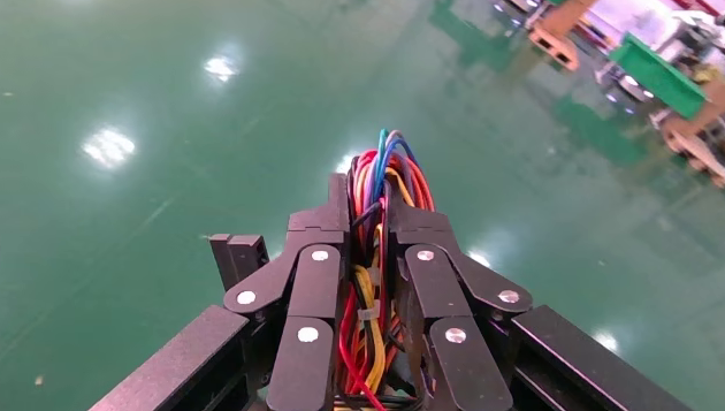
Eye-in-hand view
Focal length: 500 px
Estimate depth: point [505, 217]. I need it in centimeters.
264.0 centimeters.
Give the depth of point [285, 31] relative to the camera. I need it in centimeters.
261.5 centimeters from the camera.
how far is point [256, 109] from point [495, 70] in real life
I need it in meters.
Somewhere around 2.535 meters.
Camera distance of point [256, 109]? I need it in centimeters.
Looks like 205.5 centimeters.
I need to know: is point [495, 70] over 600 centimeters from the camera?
No
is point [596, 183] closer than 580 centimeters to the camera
Yes
